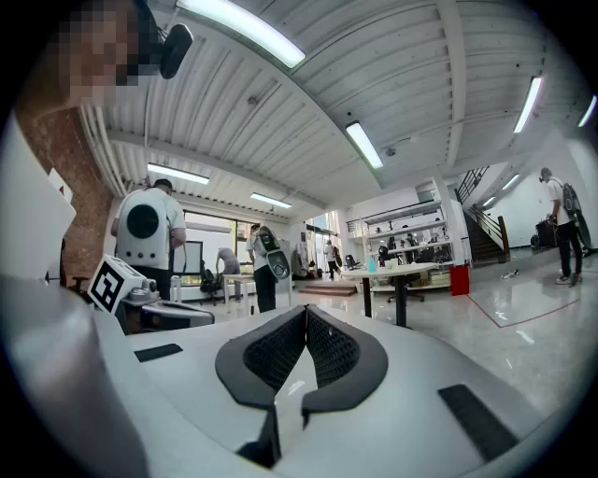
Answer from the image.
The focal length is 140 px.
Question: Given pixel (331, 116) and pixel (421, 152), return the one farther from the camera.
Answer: Pixel (421, 152).

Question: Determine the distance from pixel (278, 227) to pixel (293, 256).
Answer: 1.35 m.

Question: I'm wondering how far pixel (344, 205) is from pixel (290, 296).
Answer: 3.20 m.

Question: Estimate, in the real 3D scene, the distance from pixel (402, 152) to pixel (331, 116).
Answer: 1.75 m.

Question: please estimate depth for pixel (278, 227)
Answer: 5.60 m.

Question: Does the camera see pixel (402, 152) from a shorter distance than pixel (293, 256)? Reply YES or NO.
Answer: YES.

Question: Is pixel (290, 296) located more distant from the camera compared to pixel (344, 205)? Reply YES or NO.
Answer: NO.

